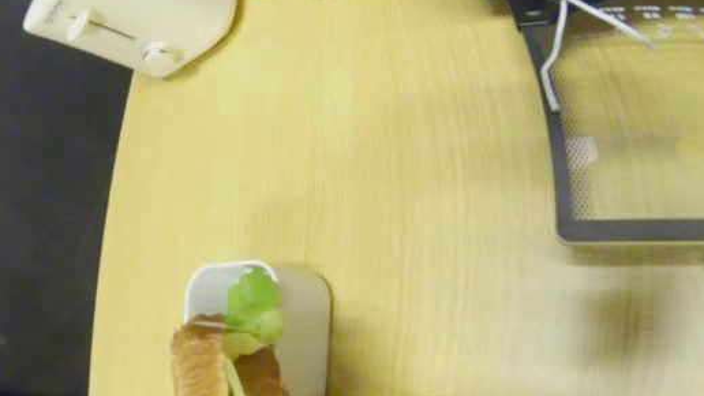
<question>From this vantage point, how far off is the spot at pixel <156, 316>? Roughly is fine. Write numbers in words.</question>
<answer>Thirty-two centimetres</answer>
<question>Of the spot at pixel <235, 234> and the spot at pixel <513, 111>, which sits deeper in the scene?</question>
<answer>The spot at pixel <235, 234></answer>
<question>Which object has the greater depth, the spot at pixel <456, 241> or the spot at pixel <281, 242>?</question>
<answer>The spot at pixel <281, 242></answer>
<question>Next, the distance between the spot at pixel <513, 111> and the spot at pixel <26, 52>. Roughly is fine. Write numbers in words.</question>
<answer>Eighty-one centimetres</answer>
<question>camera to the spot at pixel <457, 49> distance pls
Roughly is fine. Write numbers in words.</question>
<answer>Twenty-four centimetres</answer>
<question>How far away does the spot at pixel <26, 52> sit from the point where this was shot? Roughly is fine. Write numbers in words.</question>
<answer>Sixty-one centimetres</answer>
